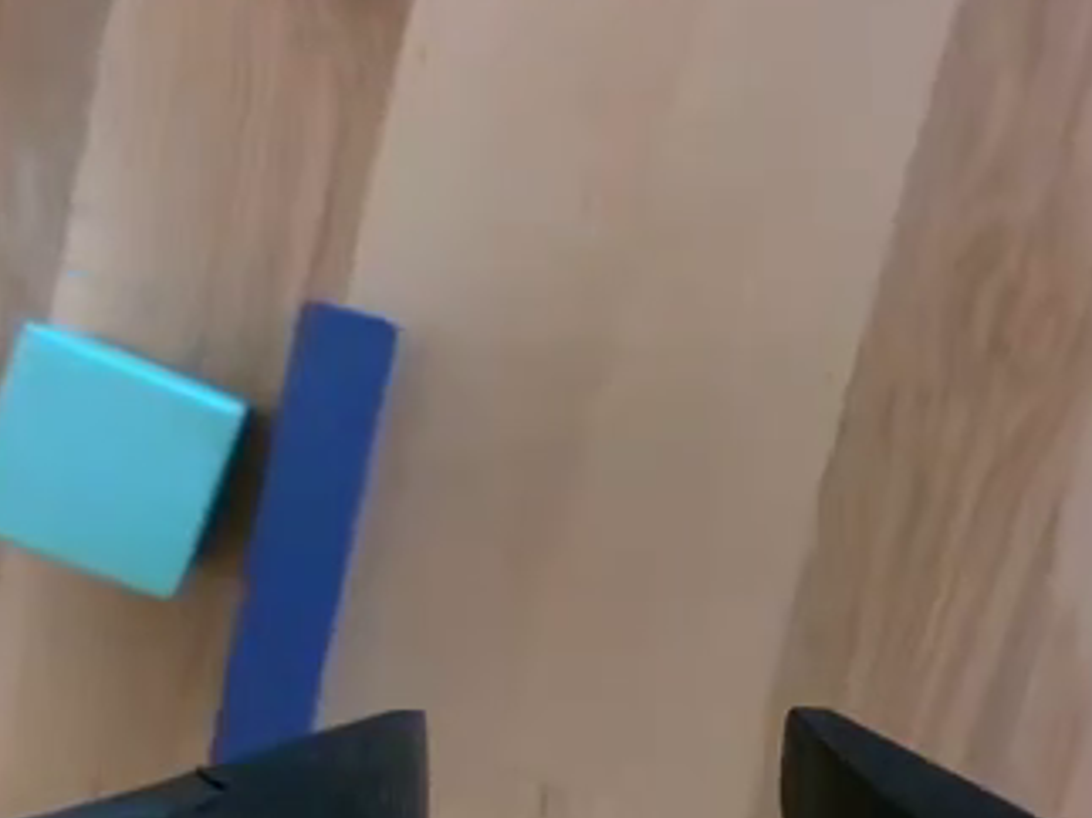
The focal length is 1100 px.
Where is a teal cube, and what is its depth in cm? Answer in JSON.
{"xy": [106, 444], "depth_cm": 15.0}
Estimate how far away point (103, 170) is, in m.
0.170
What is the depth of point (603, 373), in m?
0.186
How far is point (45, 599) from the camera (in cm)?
18.0
